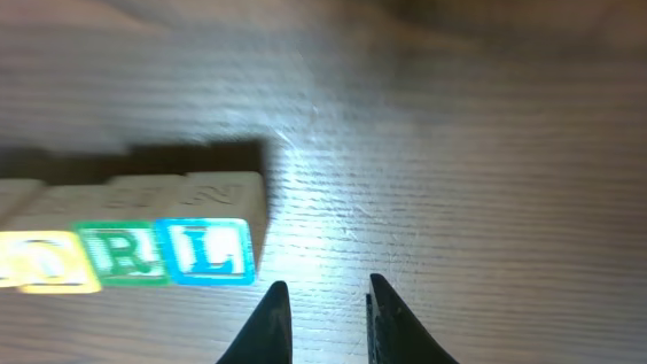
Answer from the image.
If this photo were rotated a quarter turn clockwise, would the blue-framed white wooden cube located at (204, 242) end up above or below the wooden letter block located at (49, 258)?
A: above
B: below
B
Which way should I slide the picture under the crop box to centre the wooden letter block located at (49, 258), left or right?
A: left
B: right
B
To move the separate green-bordered cube located at (121, 242) closer to the middle of the picture, which way would it have to go, left or right?
A: right
B: left
A
If you push the blue-framed white wooden cube located at (204, 242) toward the centre of the photo, on which side of it are you, right or left?
A: right
B: left
B
